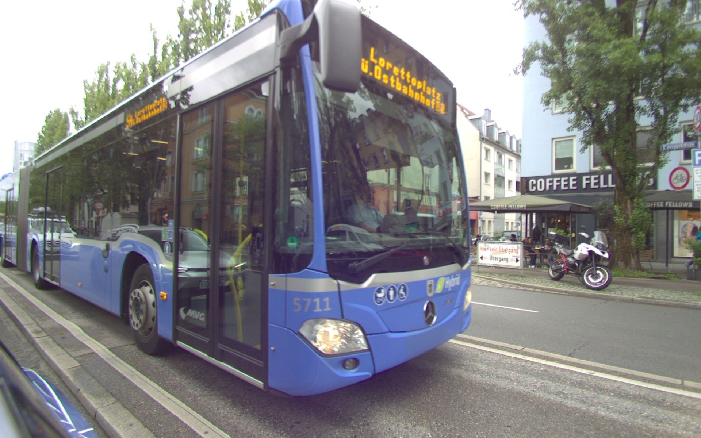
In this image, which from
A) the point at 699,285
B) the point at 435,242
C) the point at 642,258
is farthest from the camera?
the point at 642,258

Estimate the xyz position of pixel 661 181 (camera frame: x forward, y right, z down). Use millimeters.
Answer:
(16391, 14241, -1597)

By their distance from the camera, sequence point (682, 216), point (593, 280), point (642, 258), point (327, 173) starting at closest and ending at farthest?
1. point (327, 173)
2. point (593, 280)
3. point (642, 258)
4. point (682, 216)

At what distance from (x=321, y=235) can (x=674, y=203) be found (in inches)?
579

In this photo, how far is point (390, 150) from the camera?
12.4 ft

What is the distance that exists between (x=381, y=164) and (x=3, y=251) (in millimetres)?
12633

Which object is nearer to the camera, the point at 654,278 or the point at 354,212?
the point at 354,212

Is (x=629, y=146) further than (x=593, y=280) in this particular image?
Yes

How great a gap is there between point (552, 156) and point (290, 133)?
2067 cm

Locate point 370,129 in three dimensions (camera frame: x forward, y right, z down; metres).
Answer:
(3.59, 0.25, -0.85)

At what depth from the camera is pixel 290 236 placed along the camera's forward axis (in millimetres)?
2465

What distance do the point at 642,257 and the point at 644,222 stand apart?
120 centimetres

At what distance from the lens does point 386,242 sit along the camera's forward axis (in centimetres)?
302

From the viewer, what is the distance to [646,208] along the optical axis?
12512 millimetres

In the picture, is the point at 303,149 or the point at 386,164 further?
the point at 386,164

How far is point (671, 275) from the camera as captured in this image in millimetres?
11142

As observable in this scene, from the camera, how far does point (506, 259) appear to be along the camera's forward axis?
11.5 metres

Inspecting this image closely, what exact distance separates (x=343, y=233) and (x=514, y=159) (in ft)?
171

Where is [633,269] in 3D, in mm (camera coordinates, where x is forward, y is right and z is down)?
(12125, 9604, 1685)

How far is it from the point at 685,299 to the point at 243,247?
30.8 feet

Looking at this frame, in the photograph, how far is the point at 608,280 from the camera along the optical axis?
28.7 feet

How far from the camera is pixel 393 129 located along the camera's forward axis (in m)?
3.70

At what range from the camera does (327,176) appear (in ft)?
18.2
